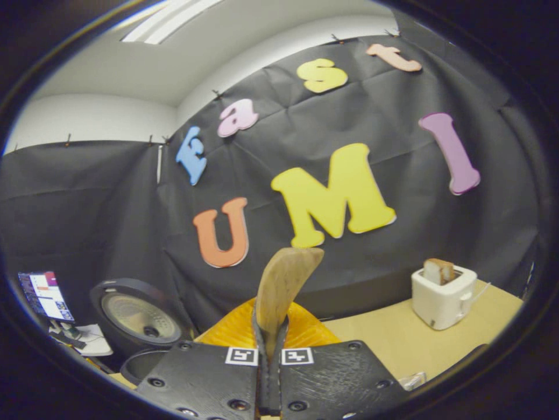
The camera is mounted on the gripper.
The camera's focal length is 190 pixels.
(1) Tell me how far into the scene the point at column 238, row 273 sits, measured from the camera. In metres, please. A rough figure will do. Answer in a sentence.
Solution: I'd estimate 0.74 m.
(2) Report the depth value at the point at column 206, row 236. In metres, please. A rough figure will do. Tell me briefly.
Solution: 0.84 m, roughly.
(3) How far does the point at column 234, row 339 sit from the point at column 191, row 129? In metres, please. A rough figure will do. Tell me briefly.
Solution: 1.27 m or so.
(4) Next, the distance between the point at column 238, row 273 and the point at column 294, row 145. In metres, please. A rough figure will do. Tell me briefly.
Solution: Close to 0.62 m.
